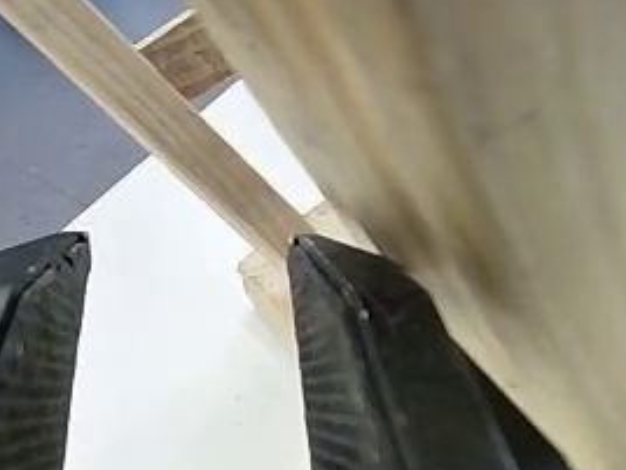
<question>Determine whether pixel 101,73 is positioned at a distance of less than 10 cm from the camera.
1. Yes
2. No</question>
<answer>2</answer>
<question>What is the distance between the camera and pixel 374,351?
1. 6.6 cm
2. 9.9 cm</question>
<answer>1</answer>
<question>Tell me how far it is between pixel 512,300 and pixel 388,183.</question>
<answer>1.7 cm.</answer>
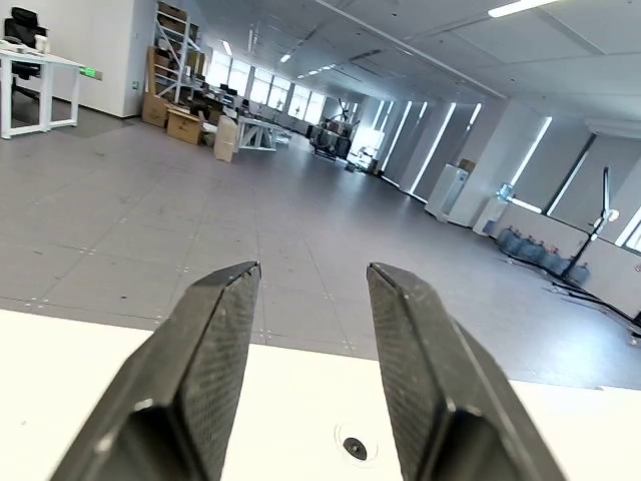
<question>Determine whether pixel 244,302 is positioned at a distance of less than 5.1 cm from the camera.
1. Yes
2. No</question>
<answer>2</answer>
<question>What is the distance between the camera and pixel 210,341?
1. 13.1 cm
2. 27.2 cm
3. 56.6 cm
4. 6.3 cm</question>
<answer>4</answer>
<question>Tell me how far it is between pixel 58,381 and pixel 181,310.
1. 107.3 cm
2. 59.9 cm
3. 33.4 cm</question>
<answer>3</answer>
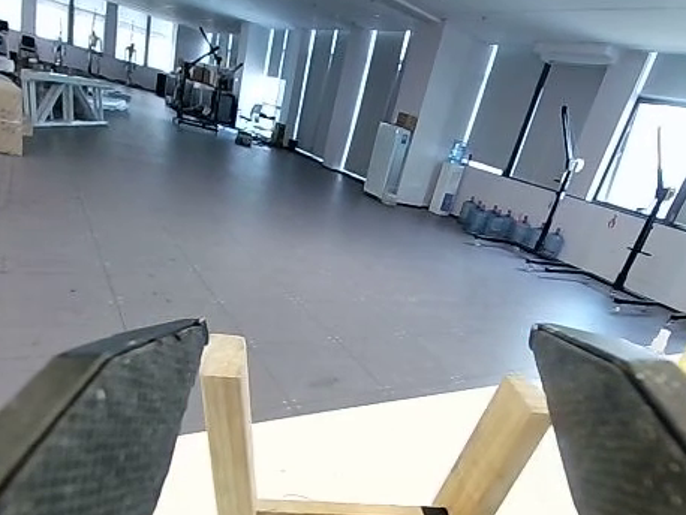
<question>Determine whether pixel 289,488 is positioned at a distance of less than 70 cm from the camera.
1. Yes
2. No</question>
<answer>1</answer>
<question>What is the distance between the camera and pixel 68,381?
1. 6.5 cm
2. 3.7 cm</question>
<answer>1</answer>
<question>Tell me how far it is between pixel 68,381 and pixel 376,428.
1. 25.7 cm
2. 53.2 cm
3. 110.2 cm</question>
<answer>2</answer>
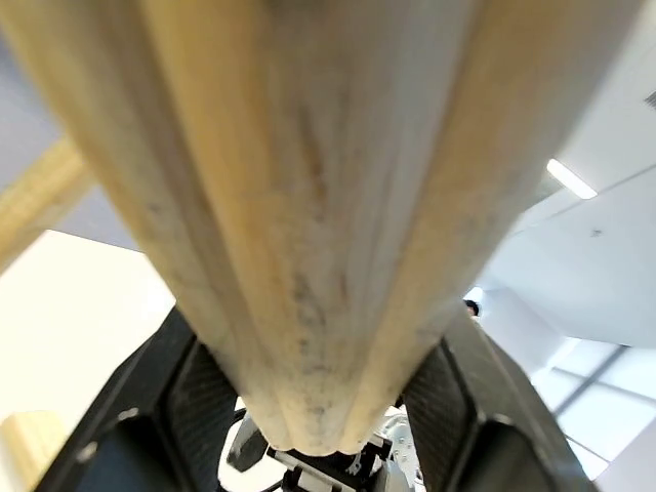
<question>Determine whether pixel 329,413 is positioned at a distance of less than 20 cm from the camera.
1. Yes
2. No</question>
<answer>1</answer>
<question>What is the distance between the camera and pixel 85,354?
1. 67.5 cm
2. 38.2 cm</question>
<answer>2</answer>
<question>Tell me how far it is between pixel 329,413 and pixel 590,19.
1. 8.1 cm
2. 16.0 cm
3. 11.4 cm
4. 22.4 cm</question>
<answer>1</answer>
